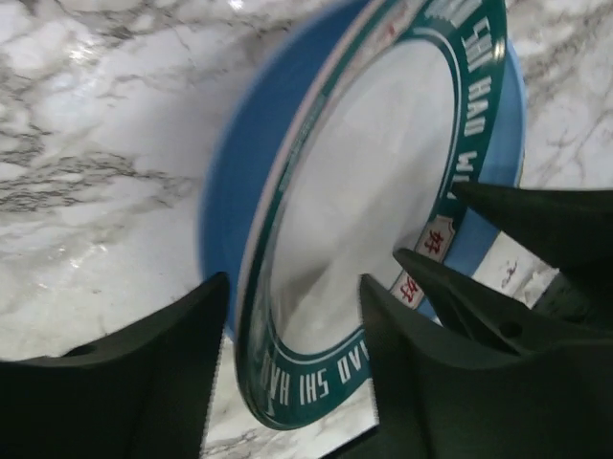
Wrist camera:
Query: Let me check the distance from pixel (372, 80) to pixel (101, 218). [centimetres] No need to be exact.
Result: 14
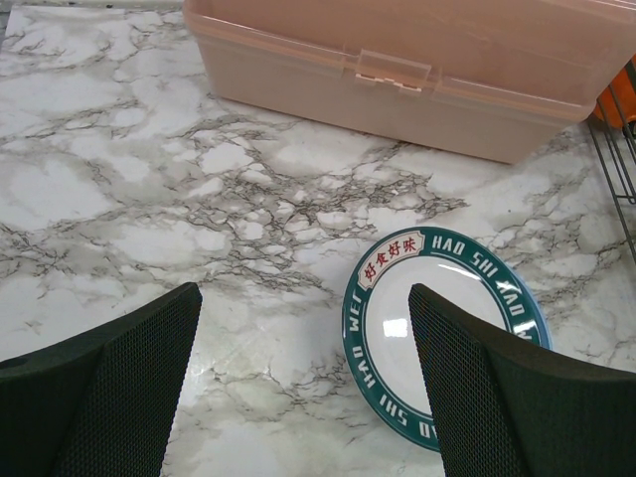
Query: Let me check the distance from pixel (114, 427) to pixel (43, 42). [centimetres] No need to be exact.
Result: 58
